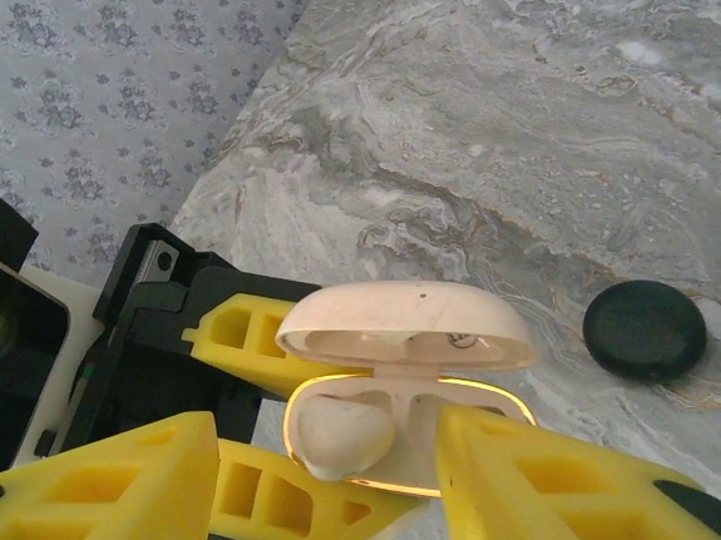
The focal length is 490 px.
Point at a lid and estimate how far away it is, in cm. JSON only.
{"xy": [426, 325], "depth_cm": 8.2}
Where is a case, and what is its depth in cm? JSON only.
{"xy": [357, 318], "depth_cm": 8.7}
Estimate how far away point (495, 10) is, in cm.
41.1
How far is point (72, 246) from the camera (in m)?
0.588
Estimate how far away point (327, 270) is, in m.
0.397
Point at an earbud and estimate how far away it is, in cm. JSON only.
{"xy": [346, 435], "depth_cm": 9.1}
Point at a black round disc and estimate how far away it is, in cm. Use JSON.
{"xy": [643, 328], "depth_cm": 22.2}
